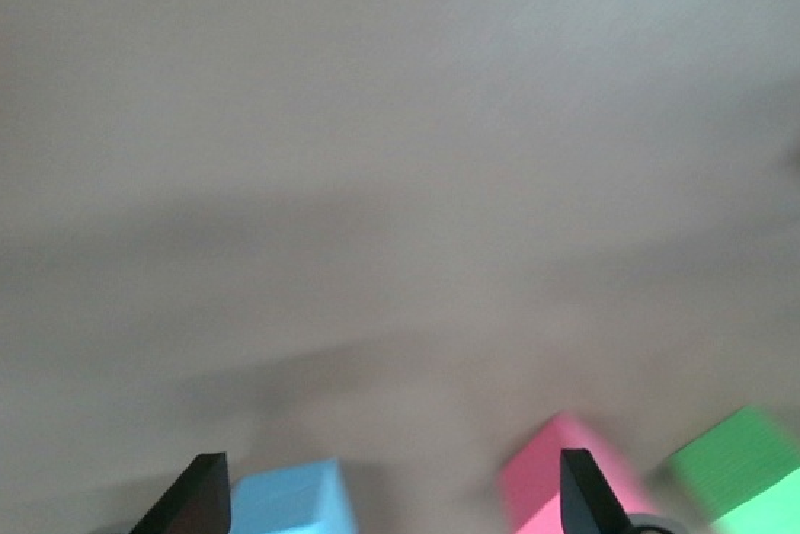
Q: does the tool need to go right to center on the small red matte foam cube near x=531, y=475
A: Yes
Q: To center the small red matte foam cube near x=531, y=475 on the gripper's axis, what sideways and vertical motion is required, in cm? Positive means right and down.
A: (7.1, 9.0)
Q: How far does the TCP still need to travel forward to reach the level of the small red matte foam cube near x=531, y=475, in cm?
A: 15.9
